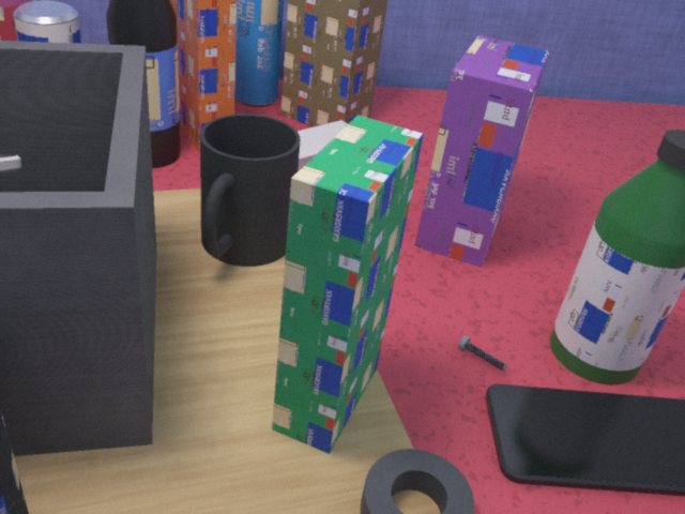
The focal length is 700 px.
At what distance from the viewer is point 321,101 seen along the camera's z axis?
75.9cm

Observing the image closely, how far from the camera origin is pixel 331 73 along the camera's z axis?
0.735 m

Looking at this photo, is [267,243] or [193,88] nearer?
[267,243]

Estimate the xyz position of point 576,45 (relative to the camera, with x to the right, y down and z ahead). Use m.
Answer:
(0.309, -0.279, 0.919)

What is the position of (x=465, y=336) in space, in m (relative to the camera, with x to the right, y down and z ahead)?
(0.090, 0.059, 0.513)

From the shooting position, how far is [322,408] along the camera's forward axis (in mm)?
407

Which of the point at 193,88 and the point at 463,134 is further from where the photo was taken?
the point at 193,88

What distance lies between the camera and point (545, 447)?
17.39 inches

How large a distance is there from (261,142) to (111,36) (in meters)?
0.166

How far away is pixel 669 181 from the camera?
429mm

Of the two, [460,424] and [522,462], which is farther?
[460,424]

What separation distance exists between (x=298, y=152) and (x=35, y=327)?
25.2cm

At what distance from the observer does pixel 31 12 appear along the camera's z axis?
602mm

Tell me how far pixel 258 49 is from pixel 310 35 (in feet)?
0.230

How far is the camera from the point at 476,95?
524 mm

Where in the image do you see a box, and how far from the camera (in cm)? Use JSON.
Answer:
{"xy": [478, 147], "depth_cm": 54.5}

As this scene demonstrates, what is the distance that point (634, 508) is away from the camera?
0.422m

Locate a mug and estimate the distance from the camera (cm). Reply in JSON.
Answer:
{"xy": [246, 187], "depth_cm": 52.2}

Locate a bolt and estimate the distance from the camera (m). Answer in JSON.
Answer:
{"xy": [481, 353], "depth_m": 0.506}

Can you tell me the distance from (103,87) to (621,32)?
2.339ft
